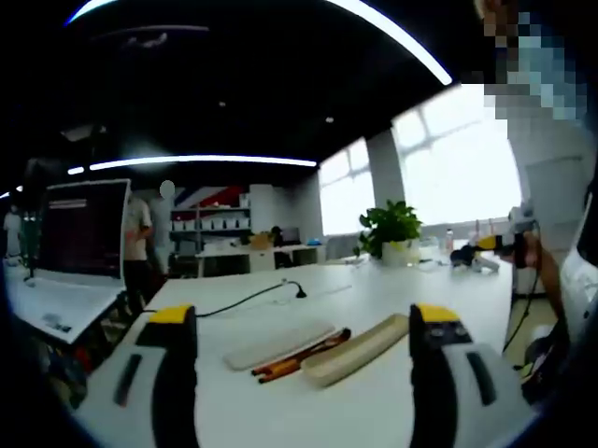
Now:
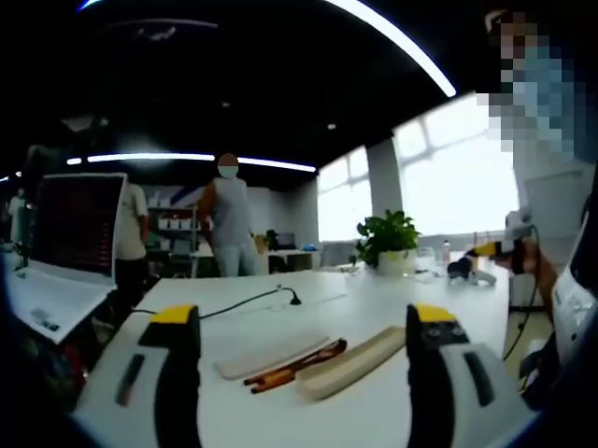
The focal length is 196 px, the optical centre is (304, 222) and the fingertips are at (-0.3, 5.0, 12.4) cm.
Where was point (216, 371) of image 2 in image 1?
[224, 362]
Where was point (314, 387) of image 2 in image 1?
[319, 375]
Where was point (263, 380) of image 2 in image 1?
[269, 370]
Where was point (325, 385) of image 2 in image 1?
[330, 373]
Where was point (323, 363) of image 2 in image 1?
[328, 352]
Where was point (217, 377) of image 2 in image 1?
[225, 369]
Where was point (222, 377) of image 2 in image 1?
[231, 368]
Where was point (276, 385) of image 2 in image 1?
[283, 374]
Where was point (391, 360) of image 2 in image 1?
[395, 346]
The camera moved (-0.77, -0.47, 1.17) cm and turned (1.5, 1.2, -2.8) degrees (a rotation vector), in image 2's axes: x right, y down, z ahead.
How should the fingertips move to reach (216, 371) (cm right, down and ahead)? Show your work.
In image 1: (224, 362)
Lens distortion: too large to triangulate
Estimated depth: about 22.5 cm
Right of the camera: about -14.4 cm
Down from the camera: about 24.2 cm
Offset = (right, down, depth) - fingertips = (-14.4, 24.2, 22.5) - (-0.3, 5.0, 12.4) = (-14.1, 19.2, 10.1) cm
Would closing now pinch that exact spot? no
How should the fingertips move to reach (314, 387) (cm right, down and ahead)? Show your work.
In image 1: (319, 375)
Lens distortion: too large to triangulate
Estimated depth: about 20.2 cm
Right of the camera: about 1.4 cm
Down from the camera: about 23.4 cm
Offset = (right, down, depth) - fingertips = (1.4, 23.4, 20.2) - (-0.3, 5.0, 12.4) = (1.7, 18.4, 7.8) cm
Would closing now pinch that exact spot? no
